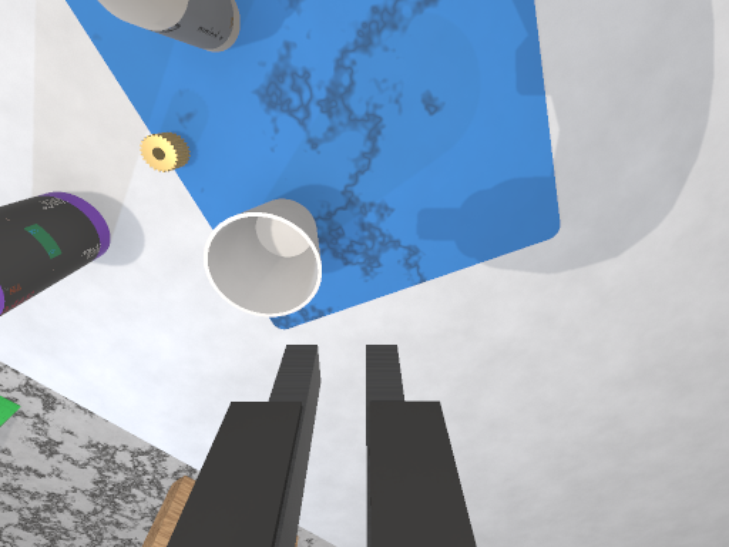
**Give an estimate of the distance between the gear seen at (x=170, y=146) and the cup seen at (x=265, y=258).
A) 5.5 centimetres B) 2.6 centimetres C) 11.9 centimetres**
C)

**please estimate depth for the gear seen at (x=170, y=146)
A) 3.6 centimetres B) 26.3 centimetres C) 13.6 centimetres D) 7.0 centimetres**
B)

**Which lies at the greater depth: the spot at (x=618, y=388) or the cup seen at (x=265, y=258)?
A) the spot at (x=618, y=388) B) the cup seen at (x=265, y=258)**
A)

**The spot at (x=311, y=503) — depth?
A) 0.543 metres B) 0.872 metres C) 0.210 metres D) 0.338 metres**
A)

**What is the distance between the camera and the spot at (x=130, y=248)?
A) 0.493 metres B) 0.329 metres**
B)

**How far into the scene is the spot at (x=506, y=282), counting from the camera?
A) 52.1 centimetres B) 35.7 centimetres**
B)

